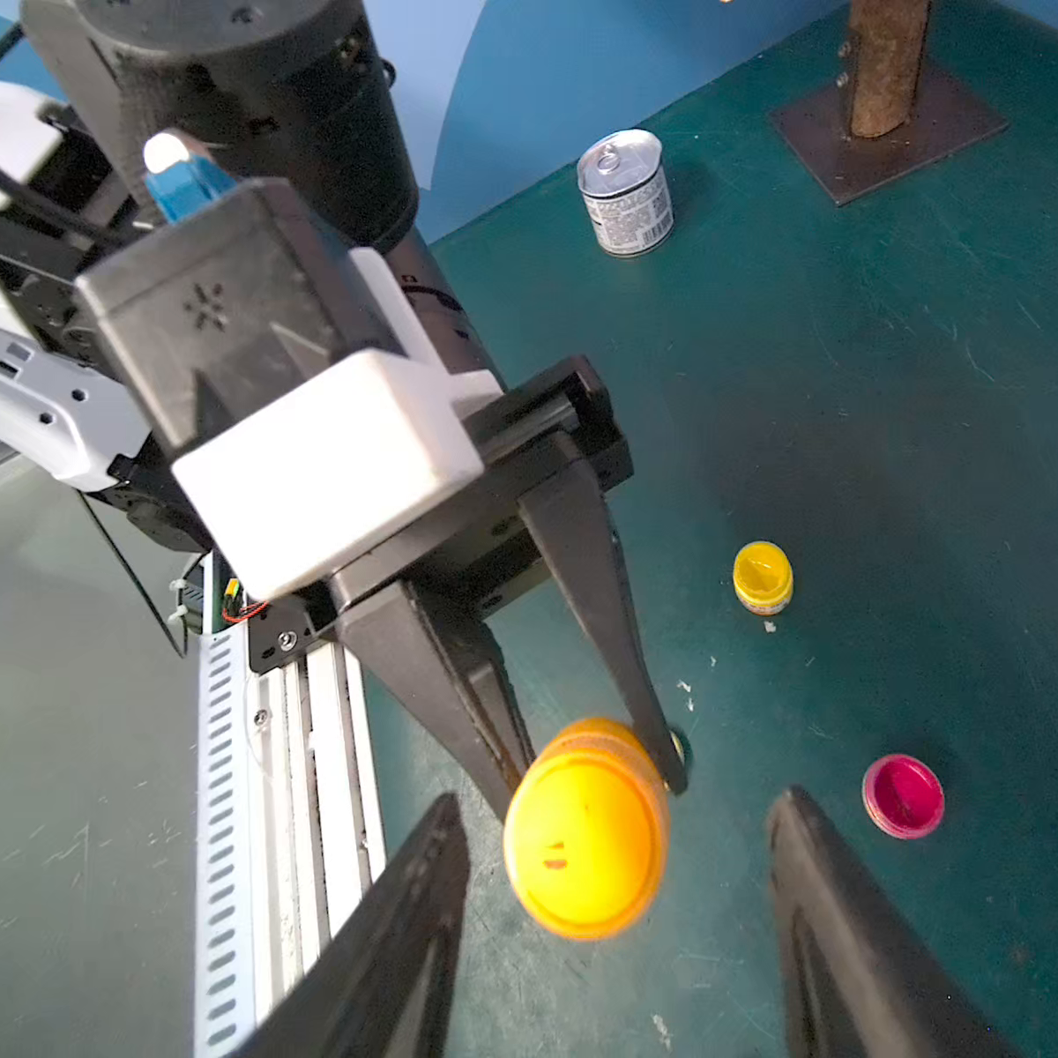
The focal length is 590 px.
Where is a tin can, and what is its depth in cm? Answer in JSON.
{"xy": [620, 170], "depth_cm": 50.5}
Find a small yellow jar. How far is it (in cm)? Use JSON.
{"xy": [761, 563], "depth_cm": 35.0}
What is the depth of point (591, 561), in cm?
15.3
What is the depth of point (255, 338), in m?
0.080
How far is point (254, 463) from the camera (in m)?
0.080
